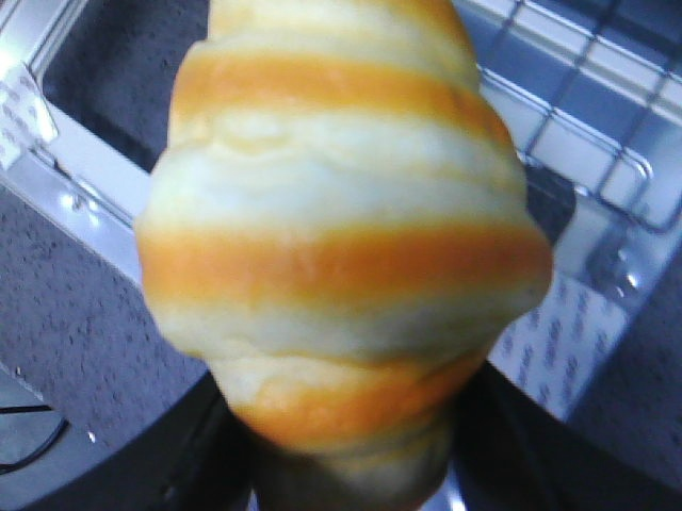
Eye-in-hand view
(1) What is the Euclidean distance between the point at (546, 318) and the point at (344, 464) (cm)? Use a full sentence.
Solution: In the real scene, the point at (546, 318) and the point at (344, 464) are separated by 12.5 cm, point to point.
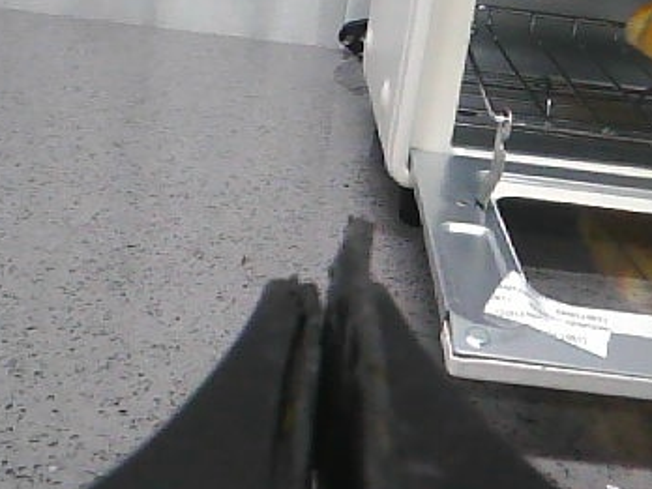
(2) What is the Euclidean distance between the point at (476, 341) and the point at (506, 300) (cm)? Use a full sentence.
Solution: In the real scene, the point at (476, 341) and the point at (506, 300) are separated by 2.6 cm, point to point.
